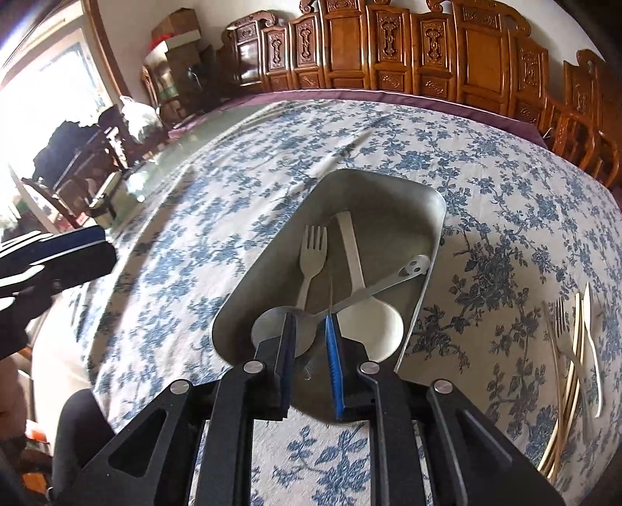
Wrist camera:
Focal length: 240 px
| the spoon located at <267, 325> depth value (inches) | 7.0 |
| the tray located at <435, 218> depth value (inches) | 7.9 |
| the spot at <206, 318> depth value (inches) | 8.7 |
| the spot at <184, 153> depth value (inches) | 21.0 |
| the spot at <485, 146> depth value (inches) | 12.7 |
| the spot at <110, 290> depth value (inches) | 10.5 |
